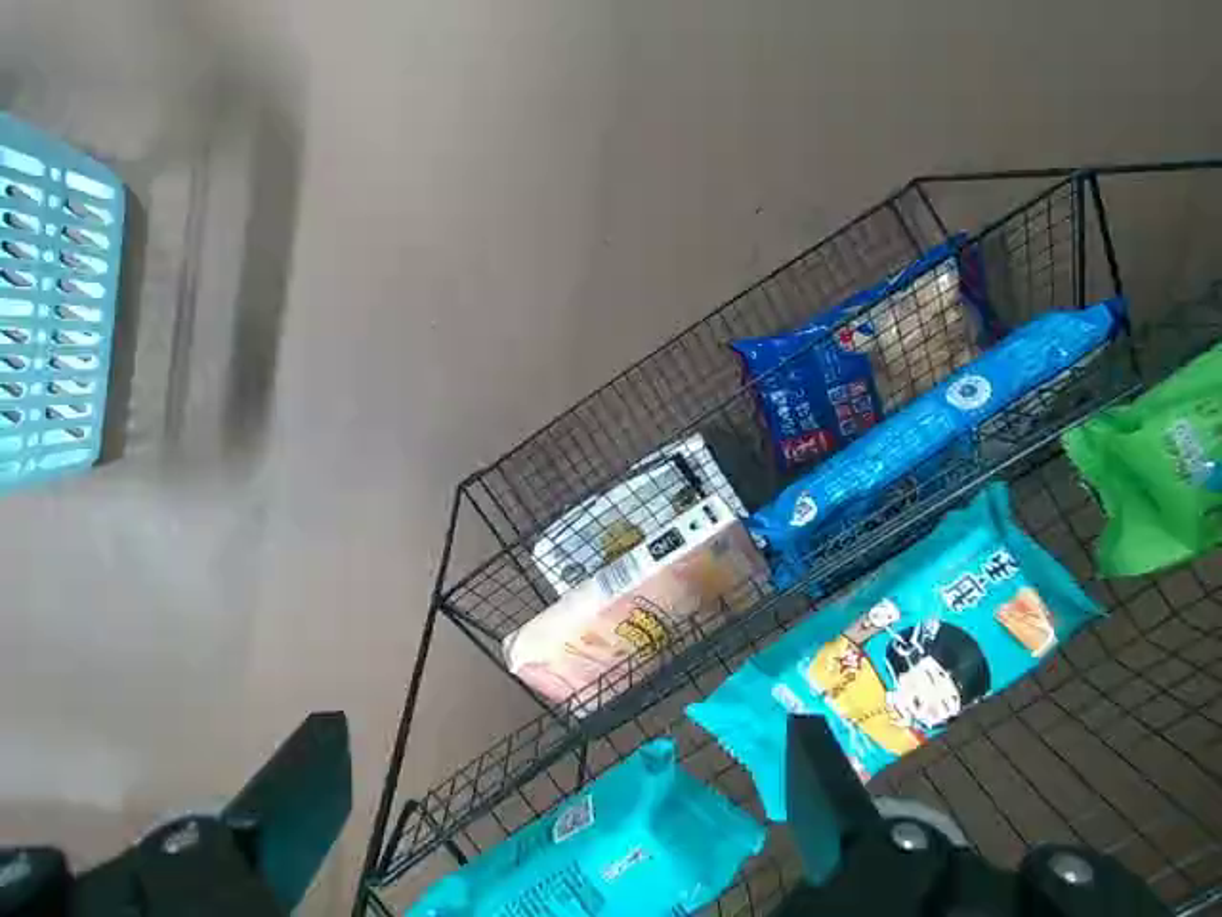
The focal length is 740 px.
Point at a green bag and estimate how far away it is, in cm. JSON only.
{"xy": [1148, 453], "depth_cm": 21.2}
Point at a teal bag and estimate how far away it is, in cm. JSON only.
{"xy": [965, 612], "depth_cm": 22.2}
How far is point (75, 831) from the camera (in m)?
0.671
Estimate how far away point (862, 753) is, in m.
0.229
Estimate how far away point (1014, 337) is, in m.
0.399
